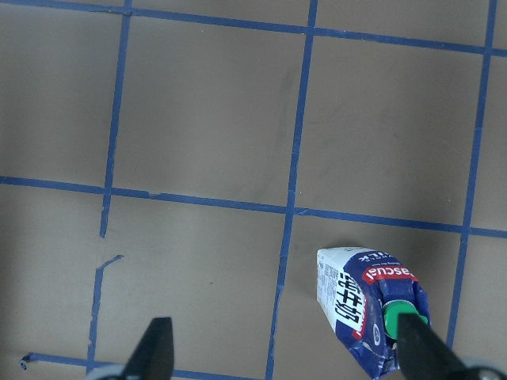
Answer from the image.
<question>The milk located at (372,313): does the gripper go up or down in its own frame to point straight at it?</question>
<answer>You'd move down.</answer>
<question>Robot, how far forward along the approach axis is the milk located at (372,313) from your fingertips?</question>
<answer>6.1 inches ahead.</answer>
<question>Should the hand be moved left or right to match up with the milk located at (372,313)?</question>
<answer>Right, I think.</answer>
